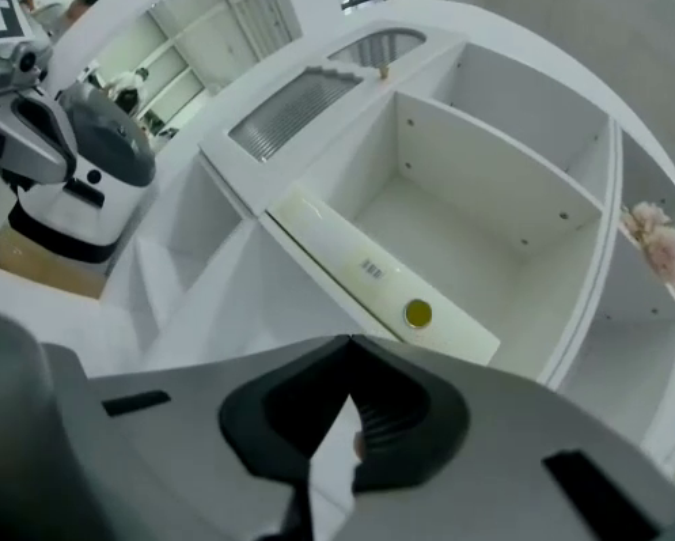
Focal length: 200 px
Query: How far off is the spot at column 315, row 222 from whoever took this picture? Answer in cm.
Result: approximately 24.1 cm
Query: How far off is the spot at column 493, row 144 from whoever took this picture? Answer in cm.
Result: approximately 21.6 cm
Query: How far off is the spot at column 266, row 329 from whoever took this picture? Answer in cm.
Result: approximately 47.8 cm
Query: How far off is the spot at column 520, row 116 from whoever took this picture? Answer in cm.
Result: approximately 30.4 cm
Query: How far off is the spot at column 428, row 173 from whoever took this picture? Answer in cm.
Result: approximately 38.8 cm
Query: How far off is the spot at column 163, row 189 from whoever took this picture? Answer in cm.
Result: approximately 36.2 cm
